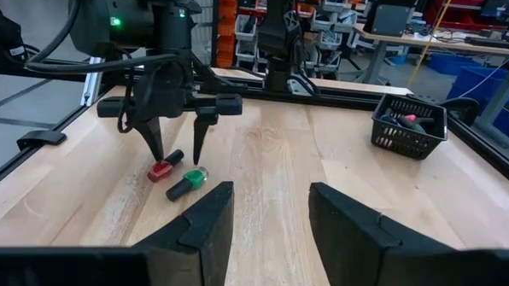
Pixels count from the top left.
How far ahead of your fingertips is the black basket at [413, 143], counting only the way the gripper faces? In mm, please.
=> 321 millimetres
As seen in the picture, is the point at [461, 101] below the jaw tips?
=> No
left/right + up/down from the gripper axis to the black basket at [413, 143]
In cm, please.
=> Right by 26.3 centimetres; down by 9.9 centimetres
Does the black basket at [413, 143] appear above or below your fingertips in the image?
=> Above
